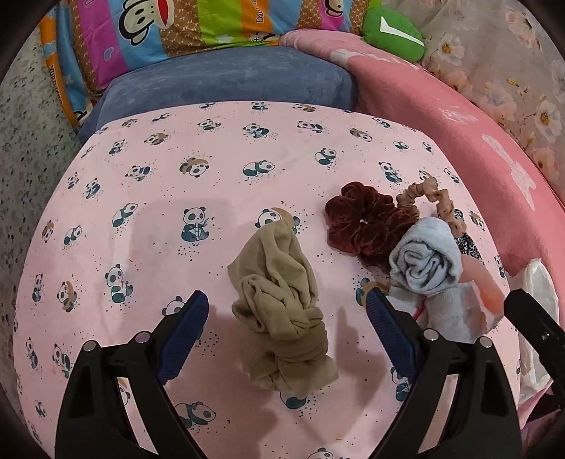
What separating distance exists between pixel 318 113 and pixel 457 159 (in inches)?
12.93

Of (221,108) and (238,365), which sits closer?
(238,365)

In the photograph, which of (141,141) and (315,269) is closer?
(315,269)

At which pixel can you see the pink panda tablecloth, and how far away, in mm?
(176, 183), 198 mm

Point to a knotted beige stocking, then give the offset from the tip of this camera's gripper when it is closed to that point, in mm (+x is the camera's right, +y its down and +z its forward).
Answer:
(282,310), offset (-2, 5, -27)

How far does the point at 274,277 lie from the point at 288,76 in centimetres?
53.6

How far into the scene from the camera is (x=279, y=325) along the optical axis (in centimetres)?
10.0

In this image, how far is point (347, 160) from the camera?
24.1 cm

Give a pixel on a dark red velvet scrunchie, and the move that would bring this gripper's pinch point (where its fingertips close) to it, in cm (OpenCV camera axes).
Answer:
(360, 219), offset (6.0, -4.5, 4.2)

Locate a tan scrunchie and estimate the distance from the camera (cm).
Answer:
(434, 197), 14.9 cm

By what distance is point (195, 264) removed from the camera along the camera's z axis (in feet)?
0.515

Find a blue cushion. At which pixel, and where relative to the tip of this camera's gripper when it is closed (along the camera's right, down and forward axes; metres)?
(229, 77), offset (-0.130, -0.381, 0.258)

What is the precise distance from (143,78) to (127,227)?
1.646ft

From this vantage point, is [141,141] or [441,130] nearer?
[141,141]

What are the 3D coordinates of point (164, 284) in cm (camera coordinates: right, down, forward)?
(-9.5, 4.1, 14.5)

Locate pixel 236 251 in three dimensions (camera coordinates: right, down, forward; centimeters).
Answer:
(-4.1, 1.5, 16.7)

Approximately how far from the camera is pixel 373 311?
0.335 ft

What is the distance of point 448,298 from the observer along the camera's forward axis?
0.107 metres

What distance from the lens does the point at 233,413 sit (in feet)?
0.344

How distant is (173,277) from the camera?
0.489 ft

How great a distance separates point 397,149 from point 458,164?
0.226m

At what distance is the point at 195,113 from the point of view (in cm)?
27.5
